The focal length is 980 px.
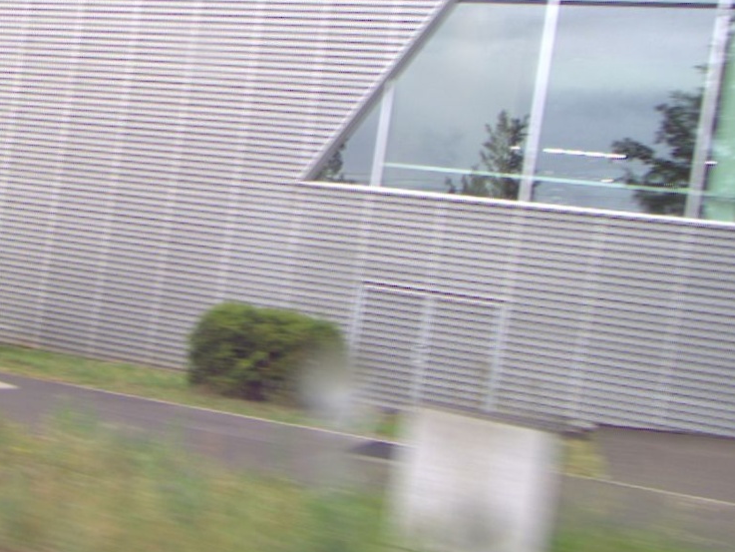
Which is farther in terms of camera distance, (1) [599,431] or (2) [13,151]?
(2) [13,151]

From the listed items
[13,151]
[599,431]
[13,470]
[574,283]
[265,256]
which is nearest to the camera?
[13,470]

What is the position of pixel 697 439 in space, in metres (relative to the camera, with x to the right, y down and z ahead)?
(4.75, 2.36, 15.78)

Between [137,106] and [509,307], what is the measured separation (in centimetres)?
779

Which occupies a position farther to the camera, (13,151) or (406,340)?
(13,151)

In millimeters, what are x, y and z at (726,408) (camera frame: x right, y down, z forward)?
(5315, 1975, 16375)

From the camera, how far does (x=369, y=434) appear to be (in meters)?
12.3

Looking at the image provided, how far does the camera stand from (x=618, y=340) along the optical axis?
1668 cm

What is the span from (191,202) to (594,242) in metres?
7.02

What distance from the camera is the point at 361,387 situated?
57.1 ft

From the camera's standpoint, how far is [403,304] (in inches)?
684

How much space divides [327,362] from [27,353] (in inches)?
220

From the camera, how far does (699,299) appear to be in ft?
54.3

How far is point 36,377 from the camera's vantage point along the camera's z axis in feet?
43.0

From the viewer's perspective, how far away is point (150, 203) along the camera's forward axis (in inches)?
727

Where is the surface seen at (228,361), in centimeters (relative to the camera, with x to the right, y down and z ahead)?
(-195, 116, 1374)

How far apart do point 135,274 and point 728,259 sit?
10005 mm

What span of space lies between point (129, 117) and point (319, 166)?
3.88m

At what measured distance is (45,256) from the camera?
18.8 meters

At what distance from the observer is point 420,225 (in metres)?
17.4

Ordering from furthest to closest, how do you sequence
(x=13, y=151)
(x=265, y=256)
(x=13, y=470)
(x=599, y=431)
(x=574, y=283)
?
(x=13, y=151) > (x=265, y=256) > (x=574, y=283) > (x=599, y=431) > (x=13, y=470)

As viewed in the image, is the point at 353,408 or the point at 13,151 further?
the point at 13,151

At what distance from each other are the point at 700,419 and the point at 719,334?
1.28 m
